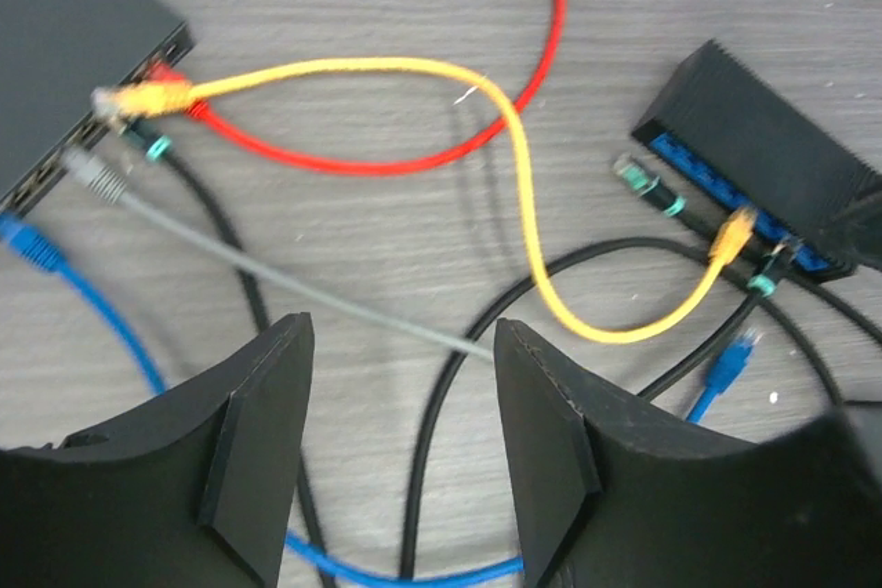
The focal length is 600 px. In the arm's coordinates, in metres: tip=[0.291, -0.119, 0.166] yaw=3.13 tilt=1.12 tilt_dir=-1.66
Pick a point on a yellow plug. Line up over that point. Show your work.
Yellow plug: at (736, 232)
Spot straight below the gripper: (356, 368)
Offset right in the image ≈ 0.206 m
Offset up in the image ≈ 0.073 m
Image right, in the arm's axes = (cos(yaw), sin(yaw)) = (cos(3.13), sin(3.13)) = (-1.000, 0.012)
Image up, in the arm's axes = (-sin(yaw), cos(yaw)) = (-0.012, -1.000)
Move = offset right × image right + offset up × image up = 0.206 × (-1.000, 0.012) + 0.073 × (-0.012, -1.000) = (-0.207, -0.071) m
Goal = tip + move = (0.291, -0.119) + (-0.207, -0.071) = (0.084, -0.190) m
Distance to move = √((-0.207)² + (-0.071)²) = 0.219 m
Already lined up (within 0.02 m)? 0.219 ≥ 0.02, so no
